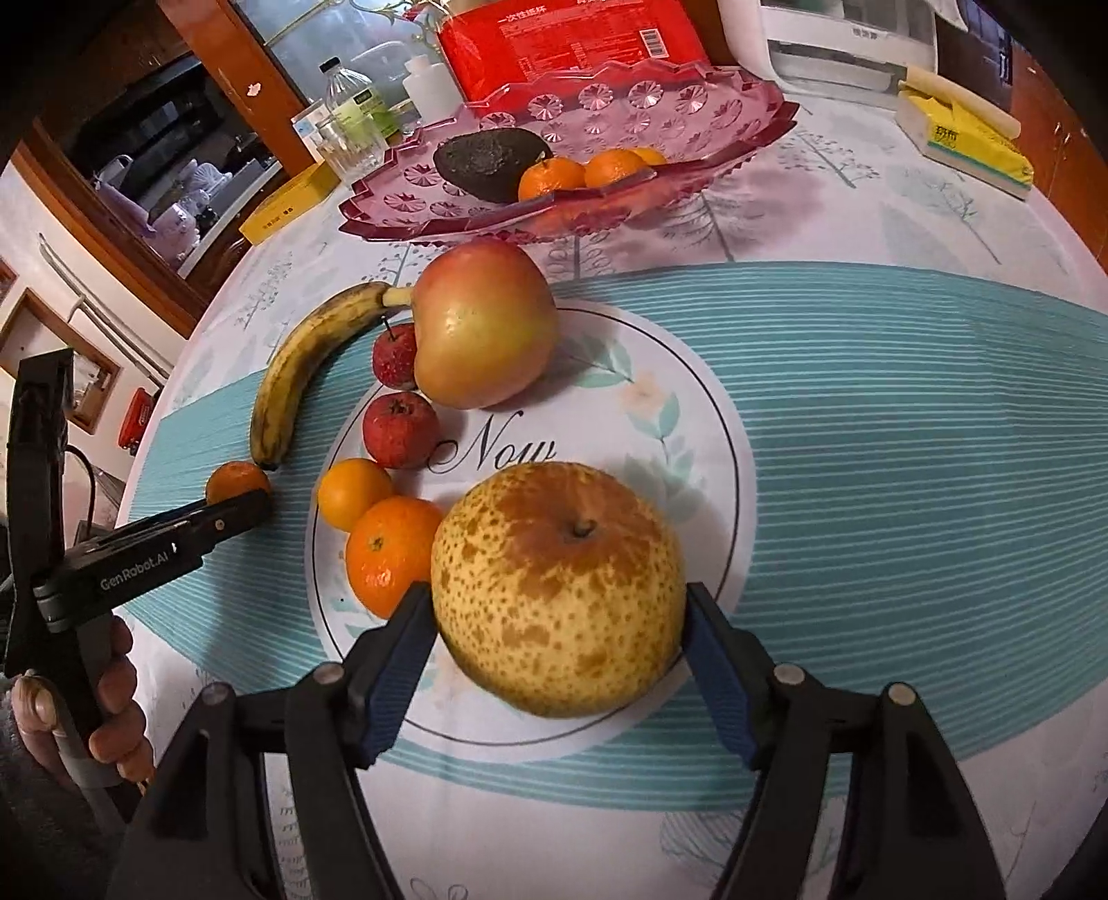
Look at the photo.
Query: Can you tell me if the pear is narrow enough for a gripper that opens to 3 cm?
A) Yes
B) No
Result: B)
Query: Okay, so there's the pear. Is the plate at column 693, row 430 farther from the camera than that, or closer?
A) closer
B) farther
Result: B)
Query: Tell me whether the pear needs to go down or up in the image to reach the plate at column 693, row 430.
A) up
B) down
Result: A)
